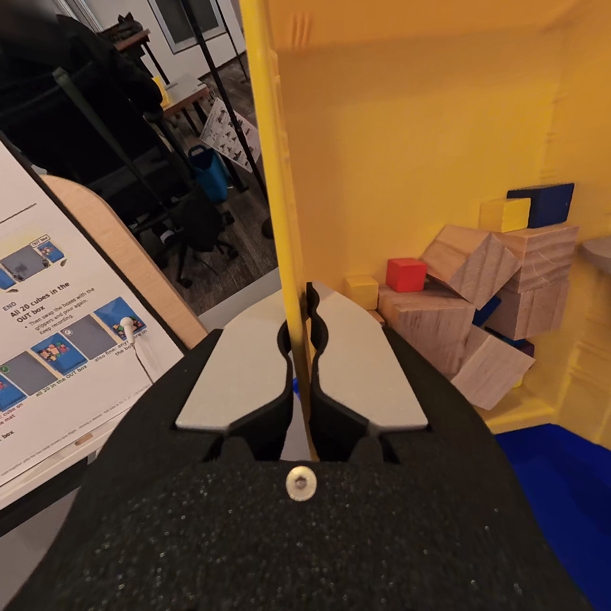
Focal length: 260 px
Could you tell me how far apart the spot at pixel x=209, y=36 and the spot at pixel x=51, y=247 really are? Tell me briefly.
Close to 53.2in.

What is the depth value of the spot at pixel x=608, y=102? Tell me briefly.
Around 5.7in.

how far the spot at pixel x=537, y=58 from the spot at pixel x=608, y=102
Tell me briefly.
~1.9in

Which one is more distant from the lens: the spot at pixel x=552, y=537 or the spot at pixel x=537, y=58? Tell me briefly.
Looks like the spot at pixel x=552, y=537.

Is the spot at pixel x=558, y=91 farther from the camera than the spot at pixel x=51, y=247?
No.

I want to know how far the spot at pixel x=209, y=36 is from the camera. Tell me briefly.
Roughly 41.4in.

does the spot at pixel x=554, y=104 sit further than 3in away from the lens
Yes.

